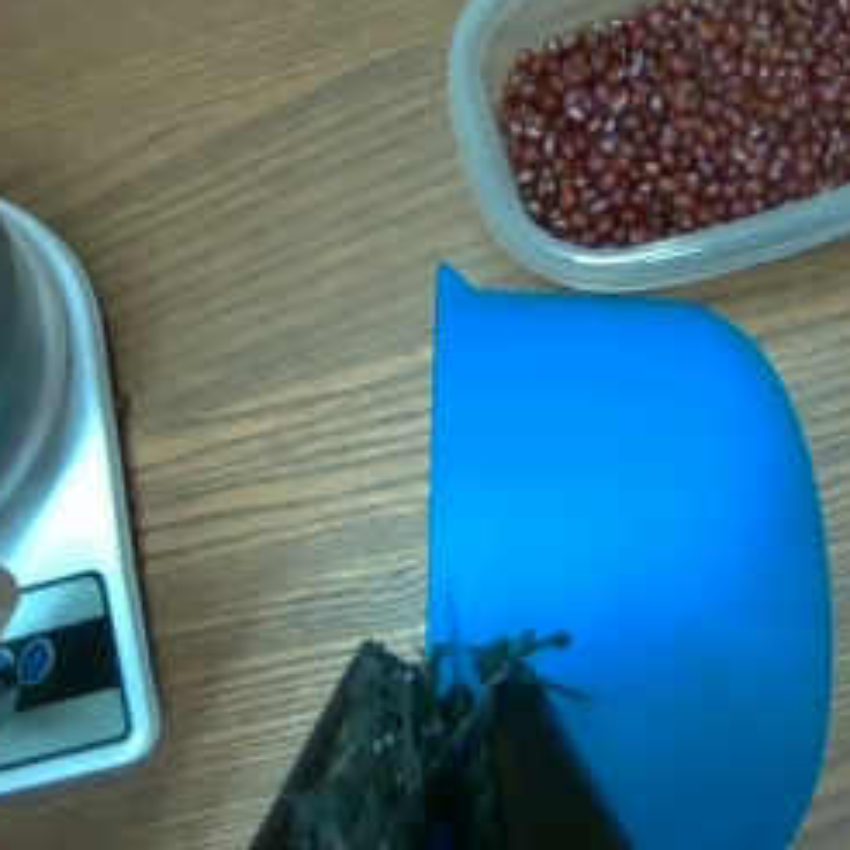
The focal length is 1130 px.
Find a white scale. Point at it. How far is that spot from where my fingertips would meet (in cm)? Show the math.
Where the fingertips would meet: pixel (468, 715), depth ≈ 9.5 cm
White scale: pixel (39, 513), depth ≈ 38.0 cm
Forward = object depth - fingertip depth = 38.0 - 9.5 = 28.5 cm
Right of the fingertips ≈ -14.6 cm
Down from the fingertips ≈ 3.6 cm
Straight-line distance = √(forward² + right² + down²) = √(28.5² + (-14.6)² + 3.6²) = 32.2 cm
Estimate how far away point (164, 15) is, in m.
0.46
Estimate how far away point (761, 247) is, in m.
0.32
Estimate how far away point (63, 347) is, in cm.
38.9
